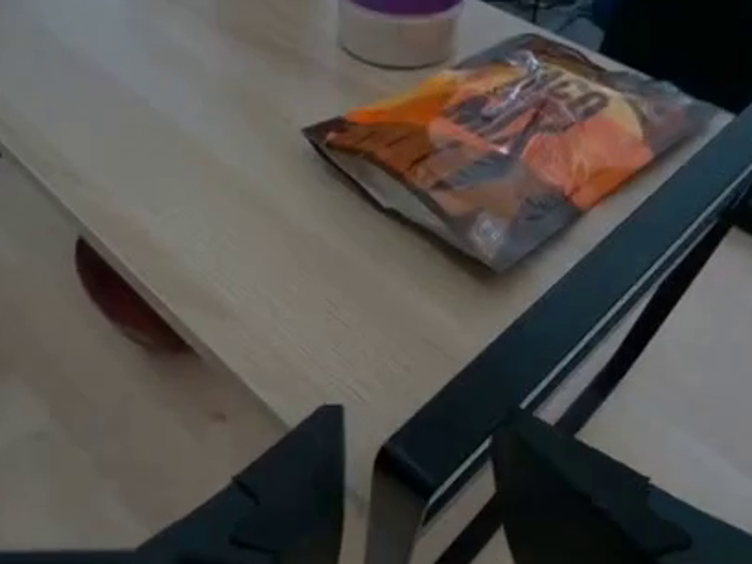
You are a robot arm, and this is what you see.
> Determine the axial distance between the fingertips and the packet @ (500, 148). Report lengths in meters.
Approx. 0.087m.
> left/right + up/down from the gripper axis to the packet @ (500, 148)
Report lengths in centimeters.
You'd move 3.0cm right and 4.2cm up.
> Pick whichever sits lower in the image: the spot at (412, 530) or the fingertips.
In the image, the spot at (412, 530) appears lower than the fingertips.
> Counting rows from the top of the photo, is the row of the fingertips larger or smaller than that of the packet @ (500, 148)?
The row number is larger for the fingertips.
